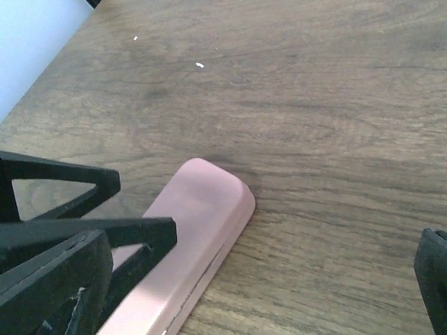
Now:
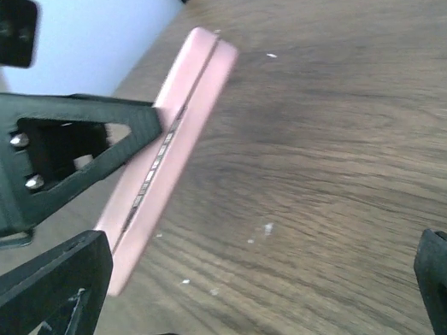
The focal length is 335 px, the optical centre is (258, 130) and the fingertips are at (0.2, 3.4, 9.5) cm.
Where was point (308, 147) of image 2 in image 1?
[248, 163]
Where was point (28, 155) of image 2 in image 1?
out of view
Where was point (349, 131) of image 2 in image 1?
[289, 144]
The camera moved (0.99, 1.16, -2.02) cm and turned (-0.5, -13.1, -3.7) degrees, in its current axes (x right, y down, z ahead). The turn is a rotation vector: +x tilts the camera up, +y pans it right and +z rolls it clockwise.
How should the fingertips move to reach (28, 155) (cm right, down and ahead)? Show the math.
Match in image 1: out of view, so can't triangulate
Estimated depth: about 16.2 cm
Right of the camera: about -11.3 cm
Down from the camera: about 1.2 cm
From the fingertips = (right, down, depth) - fingertips = (-11.3, 1.2, 16.2) - (0.2, 3.4, 9.5) = (-11.5, -2.2, 6.7) cm
Between the fingers? no
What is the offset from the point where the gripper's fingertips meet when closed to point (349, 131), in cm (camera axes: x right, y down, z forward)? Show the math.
Match in image 1: (289, 144)
Lens distortion: small
With the camera's turn undone = (289, 144) rotated by (0.5, 13.1, 3.7) degrees = (368, 146)
Disparity in x = 368 - 349 = 19 px
Pixels from centre = 368 - 258 = 110 px
Depth = (focal length * move right - pixels from centre * move ahead) / disparity = (335 * 0.99 - 110 * (-2.02)) / 19 = (331.65 - (-222.2)) / 19 = 553.85 / 19 = 29.2 cm
Right of the camera = (x - centre x) * depth / focal length = (349 - 258) * 29.2 / 335 = 7.9 cm
Down from the camera = (y - centre y) * depth / focal length = (131 - 130) * 29.2 / 335 = 0.1 cm
From the fingertips = (right, down, depth) - fingertips = (7.9, 0.1, 29.2) - (0.2, 3.4, 9.5) = (7.7, -3.3, 19.7) cm
Between the fingers? no
